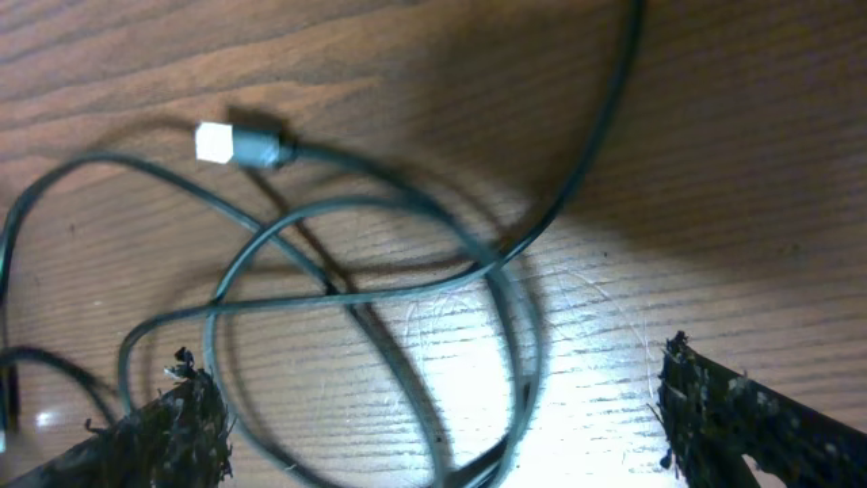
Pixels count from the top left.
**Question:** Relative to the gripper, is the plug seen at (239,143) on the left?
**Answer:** Yes.

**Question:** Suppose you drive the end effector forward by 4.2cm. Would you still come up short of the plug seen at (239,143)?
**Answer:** Yes.

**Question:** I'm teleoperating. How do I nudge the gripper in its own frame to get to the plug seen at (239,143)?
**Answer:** Left 7.0cm; up 3.8cm; forward 8.7cm.

